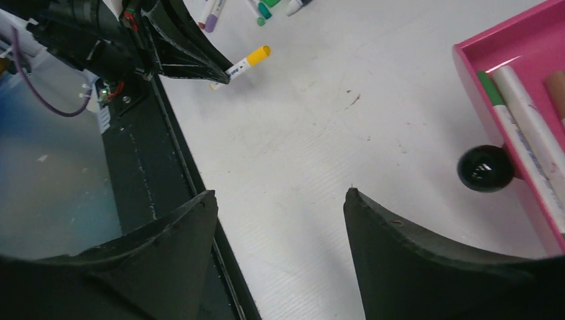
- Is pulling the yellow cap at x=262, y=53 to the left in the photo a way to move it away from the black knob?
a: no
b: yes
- b
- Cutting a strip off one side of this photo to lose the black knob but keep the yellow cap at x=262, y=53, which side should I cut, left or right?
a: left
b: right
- b
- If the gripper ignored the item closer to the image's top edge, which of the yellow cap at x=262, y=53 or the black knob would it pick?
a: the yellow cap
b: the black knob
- b
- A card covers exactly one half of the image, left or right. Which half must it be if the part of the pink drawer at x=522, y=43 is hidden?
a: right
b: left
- a
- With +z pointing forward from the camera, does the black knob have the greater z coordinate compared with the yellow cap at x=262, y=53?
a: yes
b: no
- b
